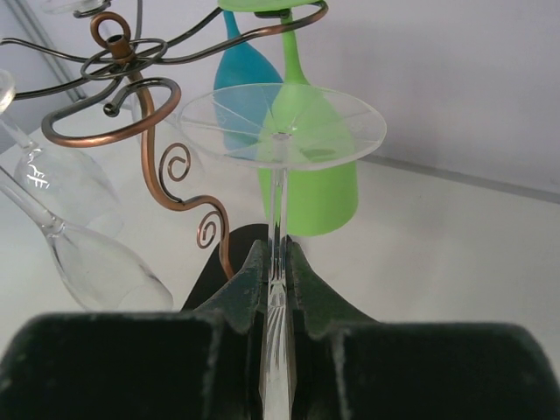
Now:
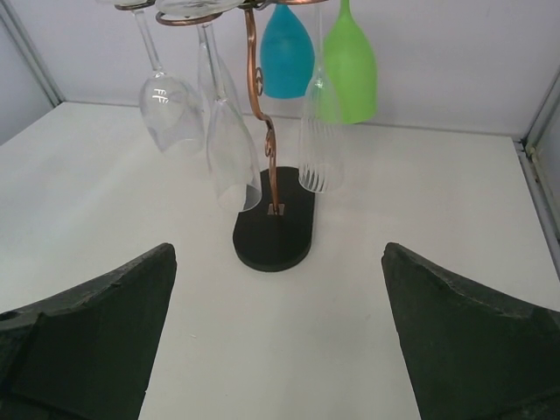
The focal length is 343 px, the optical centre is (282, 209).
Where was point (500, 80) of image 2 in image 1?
out of view
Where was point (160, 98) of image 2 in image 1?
[37, 181]
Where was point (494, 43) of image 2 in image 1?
out of view
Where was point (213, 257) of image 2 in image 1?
hidden
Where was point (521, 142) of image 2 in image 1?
out of view
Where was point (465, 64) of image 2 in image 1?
[548, 107]
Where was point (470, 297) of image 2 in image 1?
on the gripper
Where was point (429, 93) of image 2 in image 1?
[488, 138]
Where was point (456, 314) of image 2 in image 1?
on the gripper
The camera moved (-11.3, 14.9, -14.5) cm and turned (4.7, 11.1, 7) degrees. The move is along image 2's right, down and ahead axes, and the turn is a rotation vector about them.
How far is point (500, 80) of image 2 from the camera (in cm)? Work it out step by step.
Same point in image 1: out of view, so can't triangulate
Depth by eye ~ 64.8 cm
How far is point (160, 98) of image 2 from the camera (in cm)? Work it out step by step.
Same point in image 1: (37, 181)
Lens distortion: small
Corrected for the turn = (37, 181) rotated by (-4.7, -11.1, -7) degrees = (-81, 247)
Parallax in x = -81 - 160 = -241 px
Pixels from centre = -81 - 282 = -363 px
Depth = (focal length * move right - pixels from centre * move ahead) / parallax = (343 * (-11.3) - (-363) * (-14.5)) / (-241) = (-3875.9 - 5263.5) / (-241) = -9139.4 / (-241) = 37.9 cm
